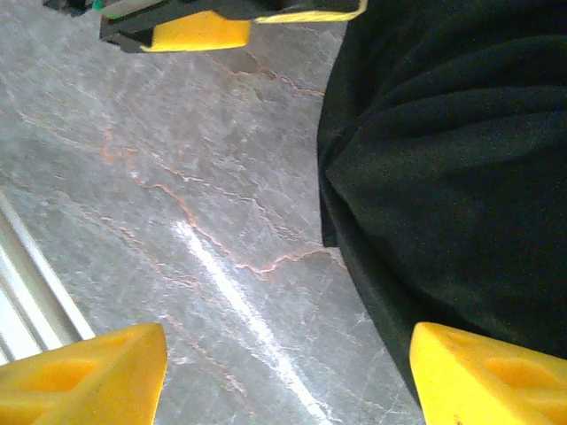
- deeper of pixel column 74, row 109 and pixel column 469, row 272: pixel column 74, row 109
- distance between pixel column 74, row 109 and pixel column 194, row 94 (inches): 3.8
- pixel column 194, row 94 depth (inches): 9.1
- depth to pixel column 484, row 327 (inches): 3.6
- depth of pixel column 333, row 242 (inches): 8.2
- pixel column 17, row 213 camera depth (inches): 10.3
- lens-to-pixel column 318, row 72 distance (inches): 8.4
